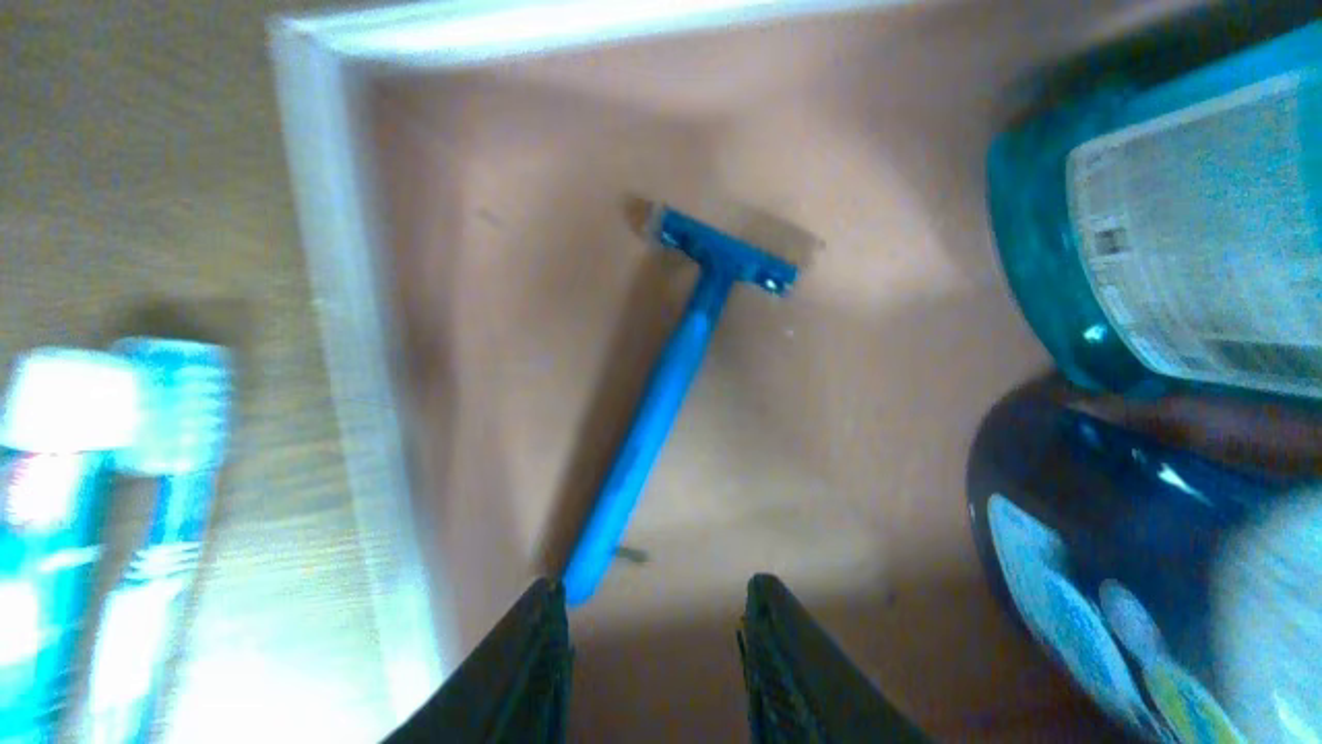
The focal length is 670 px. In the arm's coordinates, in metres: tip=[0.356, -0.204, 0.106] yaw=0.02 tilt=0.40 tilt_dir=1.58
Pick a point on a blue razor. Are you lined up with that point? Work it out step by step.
Blue razor: at (732, 259)
Where the gripper would land: (656, 467)
Gap right in the picture ~ 0.020 m
Gap up in the picture ~ 0.061 m
Picture right, in the arm's axes = (cos(yaw), sin(yaw)) = (cos(0.02), sin(0.02)) = (1.000, 0.020)
Picture up, in the arm's axes = (-sin(yaw), cos(yaw)) = (-0.020, 1.000)
Move = gap right * picture right + gap up * picture up = 0.020 * (1.000, 0.020) + 0.061 * (-0.020, 1.000) = (0.019, 0.061) m
Goal = tip + move = (0.356, -0.204) + (0.019, 0.061) = (0.375, -0.143) m
Distance to move = sqrt(0.019**2 + 0.061**2) = 0.064 m
Lined up (within 0.02 m)? 0.064 >= 0.02, so no
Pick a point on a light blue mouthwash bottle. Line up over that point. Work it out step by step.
Light blue mouthwash bottle: at (1153, 178)
Where the gripper would land: (656, 467)
Gap right in the picture ~ 0.096 m
Gap up in the picture ~ 0.071 m
Picture right, in the arm's axes = (cos(yaw), sin(yaw)) = (cos(0.02), sin(0.02)) = (1.000, 0.020)
Picture up, in the arm's axes = (-sin(yaw), cos(yaw)) = (-0.020, 1.000)
Move = gap right * picture right + gap up * picture up = 0.096 * (1.000, 0.020) + 0.071 * (-0.020, 1.000) = (0.095, 0.073) m
Goal = tip + move = (0.356, -0.204) + (0.095, 0.073) = (0.451, -0.131) m
Distance to move = sqrt(0.095**2 + 0.073**2) = 0.120 m
Lined up already (within 0.02 m)? 0.120 >= 0.02, so no
